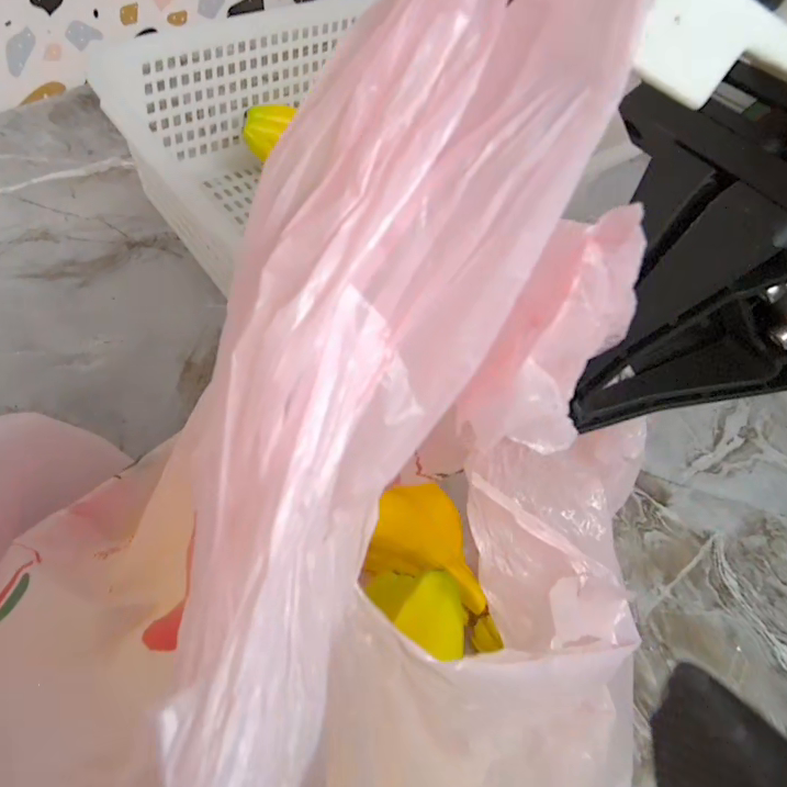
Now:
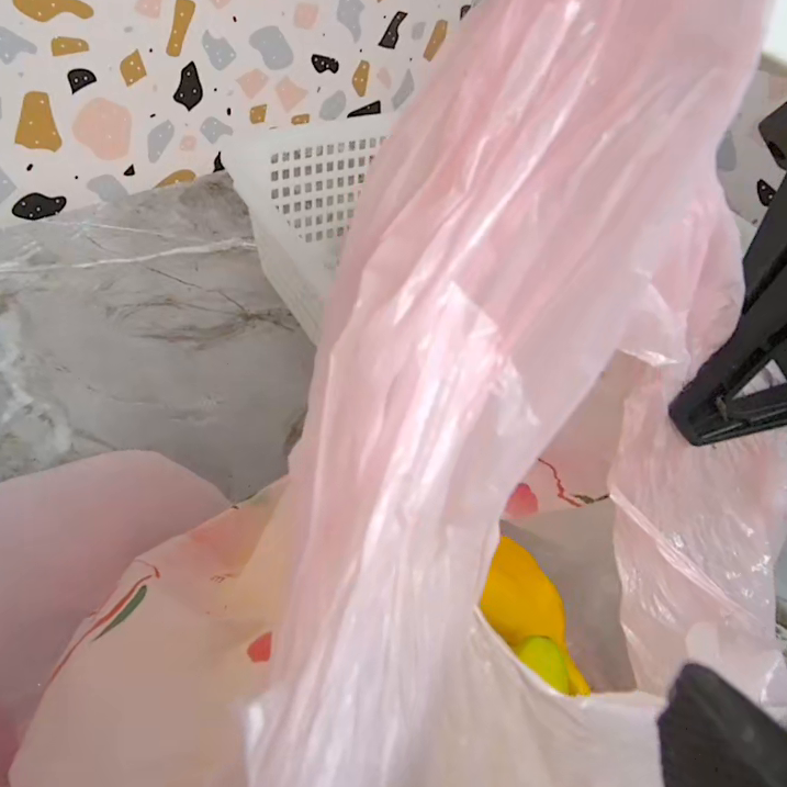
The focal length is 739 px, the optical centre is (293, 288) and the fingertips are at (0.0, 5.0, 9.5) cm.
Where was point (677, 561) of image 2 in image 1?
[532, 526]
